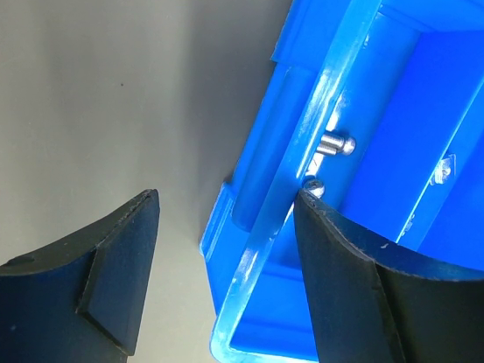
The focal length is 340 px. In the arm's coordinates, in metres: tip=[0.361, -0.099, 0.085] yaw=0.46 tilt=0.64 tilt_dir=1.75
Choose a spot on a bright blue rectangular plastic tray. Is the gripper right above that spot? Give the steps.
Bright blue rectangular plastic tray: pixel (386, 52)
Where the gripper would land: (204, 157)
Gap right in the picture ≈ 0.111 m
Gap up in the picture ≈ 0.061 m
Picture right, in the arm's axes = (cos(yaw), sin(yaw)) = (cos(0.46), sin(0.46)) = (0.896, 0.444)
Picture up, in the arm's axes = (-sin(yaw), cos(yaw)) = (-0.444, 0.896)
Move = gap right × picture right + gap up × picture up = 0.111 × (0.896, 0.444) + 0.061 × (-0.444, 0.896) = (0.072, 0.104) m
New position = tip + move = (0.361, -0.099) + (0.072, 0.104) = (0.433, 0.005) m
Distance to move = √(0.072² + 0.104²) = 0.126 m
Lined up (within 0.02 m)? 0.126 ≥ 0.02, so no
